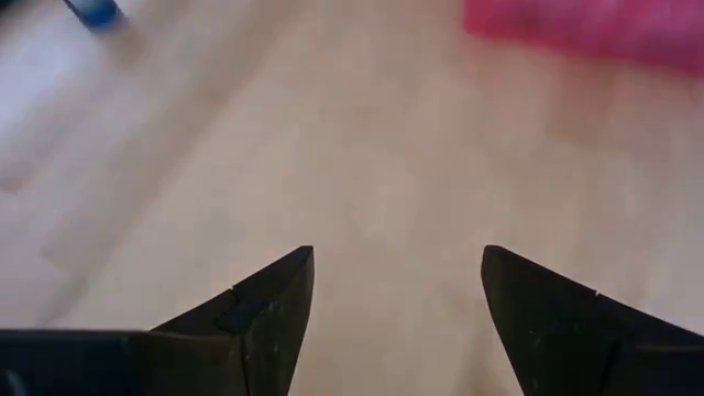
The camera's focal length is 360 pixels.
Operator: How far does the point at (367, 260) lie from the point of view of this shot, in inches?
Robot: 10 in, roughly.
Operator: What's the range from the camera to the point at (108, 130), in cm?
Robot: It's 28 cm away.
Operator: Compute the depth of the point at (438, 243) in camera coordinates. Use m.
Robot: The depth is 0.25 m.
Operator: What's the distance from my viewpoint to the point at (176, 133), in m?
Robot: 0.28 m or so.
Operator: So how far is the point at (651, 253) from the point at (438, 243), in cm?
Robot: I'd say 16 cm.
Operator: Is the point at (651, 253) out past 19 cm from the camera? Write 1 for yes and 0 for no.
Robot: 1
